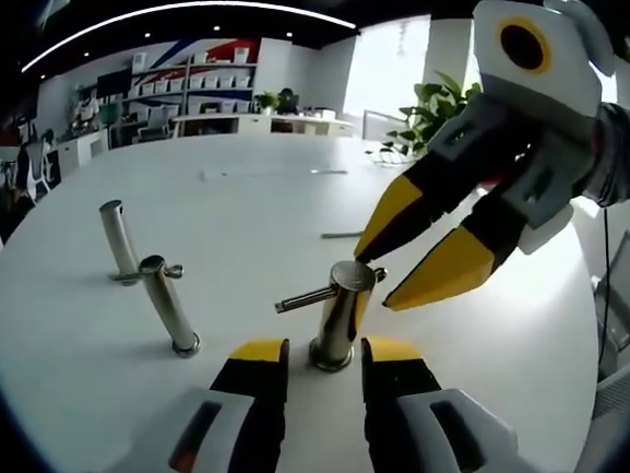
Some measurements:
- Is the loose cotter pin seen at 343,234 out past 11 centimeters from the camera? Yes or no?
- Yes.
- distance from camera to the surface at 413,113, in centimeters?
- About 60.2 centimeters.
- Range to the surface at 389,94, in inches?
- About 114.5 inches.
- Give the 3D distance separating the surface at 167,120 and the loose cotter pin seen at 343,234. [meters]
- About 5.127 meters.
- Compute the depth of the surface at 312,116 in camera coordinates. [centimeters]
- About 338.2 centimeters.
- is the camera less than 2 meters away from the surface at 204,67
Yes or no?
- No.
